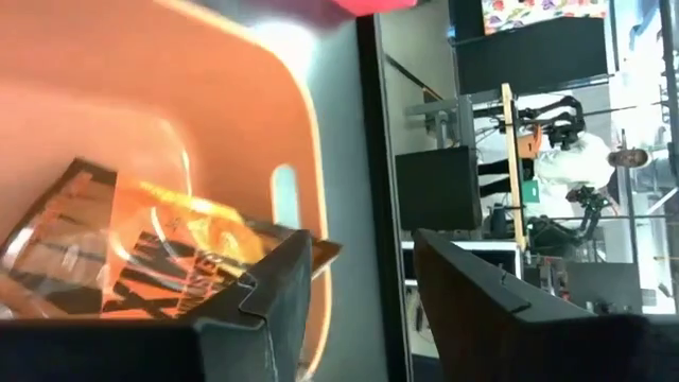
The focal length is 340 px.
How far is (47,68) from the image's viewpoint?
0.121 m

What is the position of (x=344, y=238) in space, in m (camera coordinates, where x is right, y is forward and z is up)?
(0.004, 0.339, -0.049)

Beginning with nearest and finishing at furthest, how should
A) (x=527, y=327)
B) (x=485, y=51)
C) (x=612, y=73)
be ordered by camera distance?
1. (x=527, y=327)
2. (x=612, y=73)
3. (x=485, y=51)

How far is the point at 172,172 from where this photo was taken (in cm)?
18.0

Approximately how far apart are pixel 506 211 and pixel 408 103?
4.085 feet

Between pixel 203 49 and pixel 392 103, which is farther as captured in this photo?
pixel 392 103

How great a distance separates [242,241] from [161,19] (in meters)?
0.088

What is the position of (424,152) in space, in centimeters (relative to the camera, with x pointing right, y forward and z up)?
(62.5, 254.6, 26.3)

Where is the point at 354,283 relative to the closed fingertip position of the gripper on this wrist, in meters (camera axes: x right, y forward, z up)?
(0.004, 0.239, -0.078)

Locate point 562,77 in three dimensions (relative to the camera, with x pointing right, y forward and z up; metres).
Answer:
(2.458, 3.769, 1.212)

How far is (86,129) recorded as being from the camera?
5.81 inches

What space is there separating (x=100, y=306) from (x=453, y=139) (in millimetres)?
3098

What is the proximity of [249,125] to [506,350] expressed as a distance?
14.4 cm

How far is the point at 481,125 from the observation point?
9.749 feet

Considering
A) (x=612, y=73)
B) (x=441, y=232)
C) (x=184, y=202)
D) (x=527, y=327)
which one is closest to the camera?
(x=527, y=327)

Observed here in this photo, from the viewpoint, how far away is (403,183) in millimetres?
2631

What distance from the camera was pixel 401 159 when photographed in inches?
103.64

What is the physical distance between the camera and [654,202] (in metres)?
3.325

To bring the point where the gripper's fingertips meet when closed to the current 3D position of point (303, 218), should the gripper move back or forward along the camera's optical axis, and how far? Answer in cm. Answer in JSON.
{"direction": "forward", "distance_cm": 5.6}

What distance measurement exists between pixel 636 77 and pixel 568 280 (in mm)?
2342

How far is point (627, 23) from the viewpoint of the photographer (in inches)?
140.57

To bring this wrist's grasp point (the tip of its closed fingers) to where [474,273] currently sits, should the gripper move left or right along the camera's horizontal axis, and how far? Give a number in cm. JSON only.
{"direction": "right", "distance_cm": 1.9}

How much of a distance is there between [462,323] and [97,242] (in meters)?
0.124

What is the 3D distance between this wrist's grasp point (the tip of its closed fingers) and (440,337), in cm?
3.3

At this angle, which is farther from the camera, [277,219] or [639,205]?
[639,205]

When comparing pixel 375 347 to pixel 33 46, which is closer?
pixel 33 46

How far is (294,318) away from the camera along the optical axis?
0.077 metres
